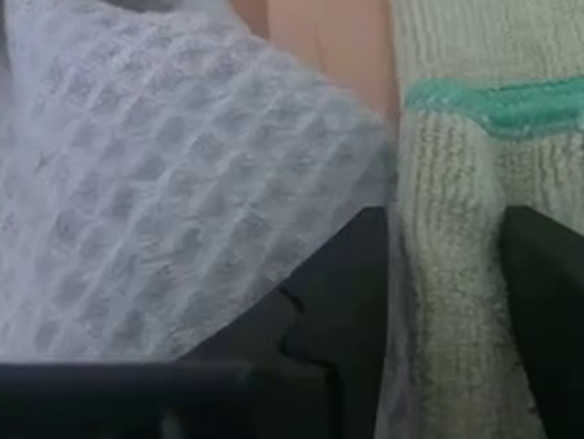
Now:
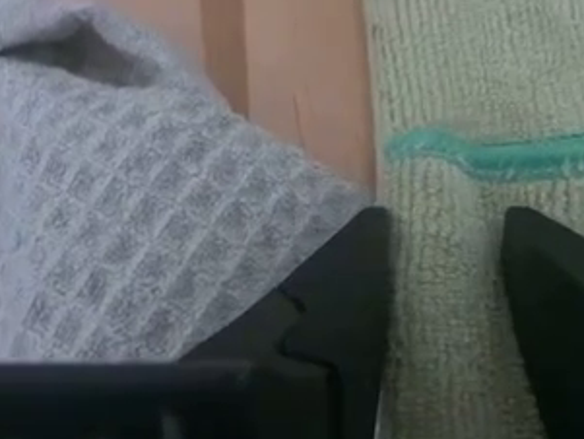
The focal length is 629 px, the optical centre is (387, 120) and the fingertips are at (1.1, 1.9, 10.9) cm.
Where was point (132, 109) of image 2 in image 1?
[157, 31]
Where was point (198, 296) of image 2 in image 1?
[227, 217]
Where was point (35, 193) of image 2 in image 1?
[58, 112]
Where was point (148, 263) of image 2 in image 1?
[176, 181]
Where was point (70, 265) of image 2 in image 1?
[95, 186]
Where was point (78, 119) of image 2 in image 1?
[102, 39]
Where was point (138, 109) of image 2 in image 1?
[164, 31]
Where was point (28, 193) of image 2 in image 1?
[50, 113]
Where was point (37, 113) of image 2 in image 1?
[60, 33]
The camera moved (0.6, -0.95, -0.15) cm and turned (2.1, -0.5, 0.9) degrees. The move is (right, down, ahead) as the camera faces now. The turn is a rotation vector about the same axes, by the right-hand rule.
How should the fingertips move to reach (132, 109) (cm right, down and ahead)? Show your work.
In image 1: (157, 31)
Lens distortion: small
Corrected for the turn = (157, 31) rotated by (-2.1, 0.5, -0.9) degrees = (163, 58)
Parallax in y = 58 − 109 = -51 px
Pixels from centre = 58 − 120 = -62 px
Depth = (focal length × move down − pixels from centre × move ahead) / parallax = (629 × (-0.95) − (-62) × (-0.15)) / (-51) = (-597.55 − 9.3) / (-51) = -606.85 / (-51) = 11.9 cm
Right of the camera = (x − centre x) × depth / focal length = (132 − 387) × 11.9 / 629 = -4.8 cm
Down from the camera = (y − centre y) × depth / focal length = (109 − 120) × 11.9 / 629 = -0.2 cm
Offset = (right, down, depth) − fingertips = (-4.8, -0.2, 11.9) − (1.1, 1.9, 10.9) = (-5.9, -2.1, 1.0) cm
Would closing now pinch that exact spot? no
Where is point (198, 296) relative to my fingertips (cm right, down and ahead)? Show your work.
In image 1: (227, 217)
Lens distortion: small
Corrected for the turn = (227, 217) rotated by (-2.1, 0.5, -0.9) degrees = (234, 243)
Parallax in y = 243 − 296 = -53 px
Pixels from centre = 243 − 120 = 123 px
Depth = (focal length × move down − pixels from centre × move ahead) / parallax = (629 × (-0.95) − 123 × (-0.15)) / (-53) = (-597.55 − (-18.45)) / (-53) = -579.1 / (-53) = 10.9 cm
Right of the camera = (x − centre x) × depth / focal length = (198 − 387) × 10.9 / 629 = -3.3 cm
Down from the camera = (y − centre y) × depth / focal length = (296 − 120) × 10.9 / 629 = 3.0 cm
Offset = (right, down, depth) − fingertips = (-3.3, 3.0, 10.9) − (1.1, 1.9, 10.9) = (-4.4, 1.1, 0.0) cm
Would closing now pinch that exact spot? maybe
